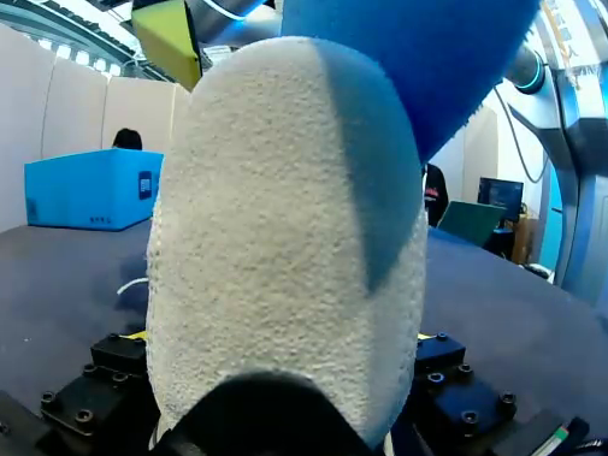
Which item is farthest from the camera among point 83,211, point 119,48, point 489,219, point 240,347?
point 119,48

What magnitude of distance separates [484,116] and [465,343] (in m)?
3.14

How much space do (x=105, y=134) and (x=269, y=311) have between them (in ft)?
8.97

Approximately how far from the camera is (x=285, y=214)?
45 mm

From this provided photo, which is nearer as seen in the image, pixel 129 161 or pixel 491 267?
pixel 491 267

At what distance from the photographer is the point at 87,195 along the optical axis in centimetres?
32.0

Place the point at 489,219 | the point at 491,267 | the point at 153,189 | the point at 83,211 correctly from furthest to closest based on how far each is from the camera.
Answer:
the point at 489,219 → the point at 153,189 → the point at 83,211 → the point at 491,267

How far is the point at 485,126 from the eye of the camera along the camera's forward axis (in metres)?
2.19

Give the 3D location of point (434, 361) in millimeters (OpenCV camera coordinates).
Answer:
(41, 41, 63)

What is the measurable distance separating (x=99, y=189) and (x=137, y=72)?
5702mm

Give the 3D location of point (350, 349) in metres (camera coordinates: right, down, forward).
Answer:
(0.009, 0.023, 0.044)

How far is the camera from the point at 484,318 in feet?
0.55

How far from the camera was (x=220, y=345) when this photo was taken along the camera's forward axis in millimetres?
42

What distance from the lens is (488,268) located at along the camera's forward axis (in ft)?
0.94

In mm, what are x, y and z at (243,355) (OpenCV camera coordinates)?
(-11, 23, 42)

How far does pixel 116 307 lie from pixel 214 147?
178mm

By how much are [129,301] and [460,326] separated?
26.1cm

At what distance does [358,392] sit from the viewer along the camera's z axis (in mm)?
42

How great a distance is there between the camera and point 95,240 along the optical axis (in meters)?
0.29

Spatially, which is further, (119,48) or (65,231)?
(119,48)

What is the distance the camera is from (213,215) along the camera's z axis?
4.6 centimetres

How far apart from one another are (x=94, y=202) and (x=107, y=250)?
14.5cm

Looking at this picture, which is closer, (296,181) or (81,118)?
(296,181)
